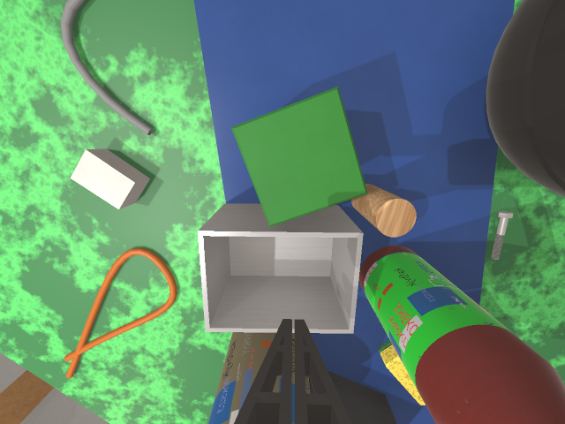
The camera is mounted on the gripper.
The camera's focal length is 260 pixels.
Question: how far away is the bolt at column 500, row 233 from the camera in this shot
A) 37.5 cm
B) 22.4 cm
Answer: B)

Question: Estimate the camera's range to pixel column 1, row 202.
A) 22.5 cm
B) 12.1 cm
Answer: A)

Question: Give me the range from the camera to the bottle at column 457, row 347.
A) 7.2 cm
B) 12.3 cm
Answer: B)

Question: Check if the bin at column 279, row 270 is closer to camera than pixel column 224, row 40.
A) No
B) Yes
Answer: A)

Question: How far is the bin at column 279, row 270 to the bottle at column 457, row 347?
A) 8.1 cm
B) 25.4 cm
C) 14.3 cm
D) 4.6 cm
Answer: C)

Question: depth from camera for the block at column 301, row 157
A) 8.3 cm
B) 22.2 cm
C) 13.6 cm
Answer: C)

